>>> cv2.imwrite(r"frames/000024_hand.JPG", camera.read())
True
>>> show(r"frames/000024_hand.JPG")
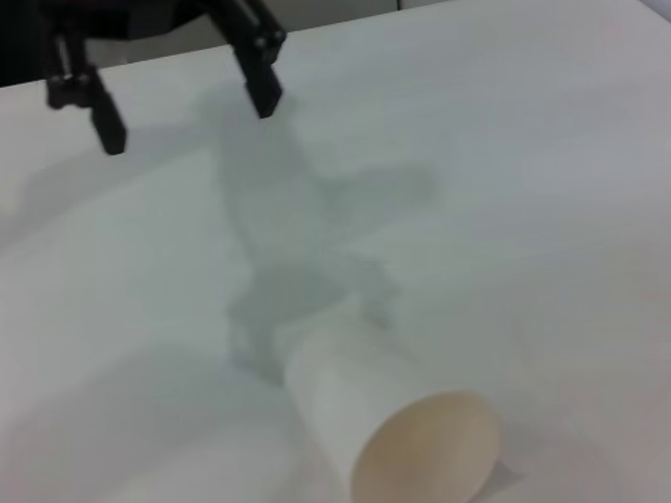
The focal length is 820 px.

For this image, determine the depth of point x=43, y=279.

Around 522 mm.

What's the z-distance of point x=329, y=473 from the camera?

Around 389 mm.

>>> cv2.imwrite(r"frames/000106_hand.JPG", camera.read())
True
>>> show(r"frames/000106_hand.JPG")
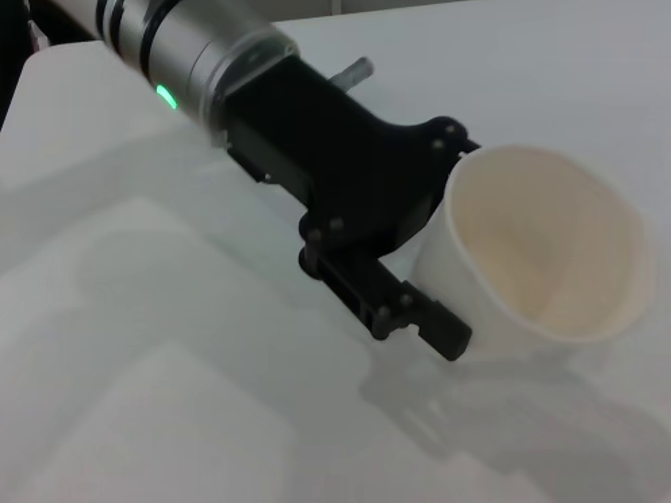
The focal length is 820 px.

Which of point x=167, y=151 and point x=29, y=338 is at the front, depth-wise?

Point x=29, y=338.

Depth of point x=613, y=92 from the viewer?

Around 635 mm.

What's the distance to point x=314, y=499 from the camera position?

Around 368 mm.

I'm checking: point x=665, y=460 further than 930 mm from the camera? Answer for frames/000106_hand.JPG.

Nope.

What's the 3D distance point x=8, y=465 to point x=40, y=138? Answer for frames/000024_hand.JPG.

Around 341 mm.

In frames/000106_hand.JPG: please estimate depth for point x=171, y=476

Around 379 mm.

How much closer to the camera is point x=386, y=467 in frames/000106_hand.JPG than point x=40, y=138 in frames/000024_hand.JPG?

288 mm.

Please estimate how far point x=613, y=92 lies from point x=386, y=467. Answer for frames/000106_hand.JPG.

Around 384 mm.

